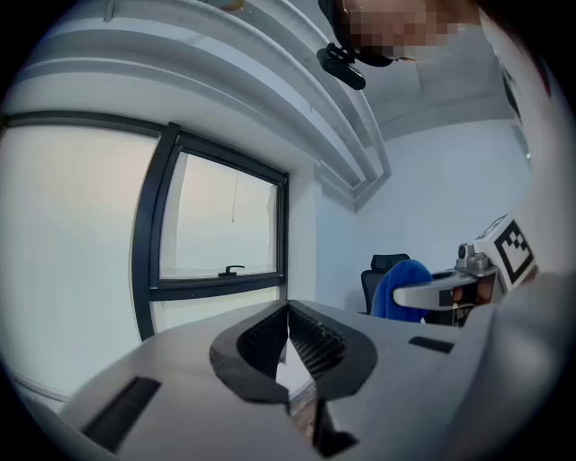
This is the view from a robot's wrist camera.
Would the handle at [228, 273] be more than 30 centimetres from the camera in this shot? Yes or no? yes
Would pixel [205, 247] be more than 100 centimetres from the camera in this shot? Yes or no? no
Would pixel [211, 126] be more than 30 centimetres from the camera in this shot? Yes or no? yes
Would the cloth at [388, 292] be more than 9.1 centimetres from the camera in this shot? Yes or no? yes
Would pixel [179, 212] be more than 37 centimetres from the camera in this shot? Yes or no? yes
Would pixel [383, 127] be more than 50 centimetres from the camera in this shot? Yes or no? yes
